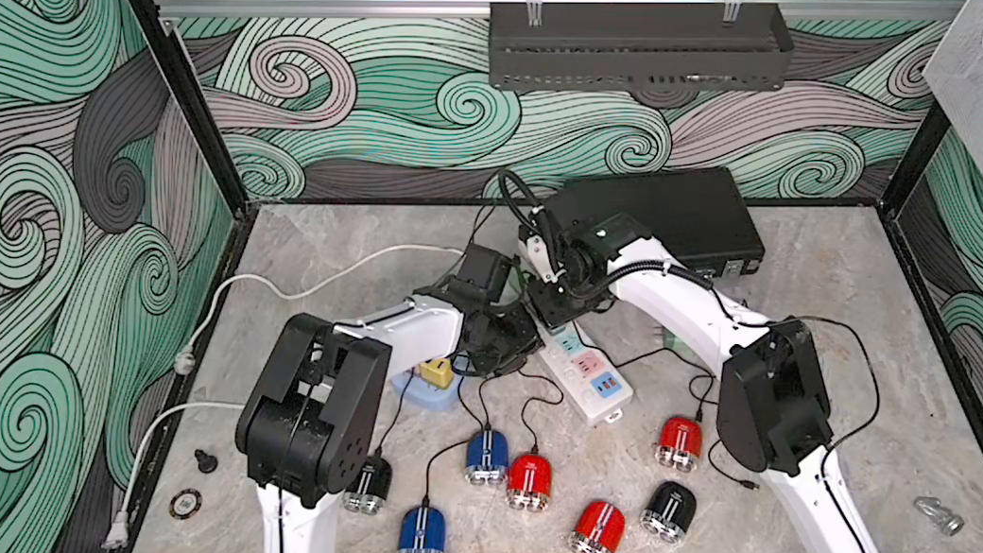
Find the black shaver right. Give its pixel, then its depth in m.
(671, 509), 0.852 m
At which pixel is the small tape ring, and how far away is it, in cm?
(185, 504), 88.6 cm
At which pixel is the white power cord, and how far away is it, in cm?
(182, 362), 106.0 cm
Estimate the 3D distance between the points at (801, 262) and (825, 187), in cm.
19.3
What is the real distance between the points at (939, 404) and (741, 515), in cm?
35.4
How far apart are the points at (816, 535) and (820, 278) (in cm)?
57.9
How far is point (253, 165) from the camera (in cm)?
121.8
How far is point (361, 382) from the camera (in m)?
0.547
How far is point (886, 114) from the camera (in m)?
1.147
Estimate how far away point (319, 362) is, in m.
0.598
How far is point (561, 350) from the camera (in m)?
1.005
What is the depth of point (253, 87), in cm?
109.9
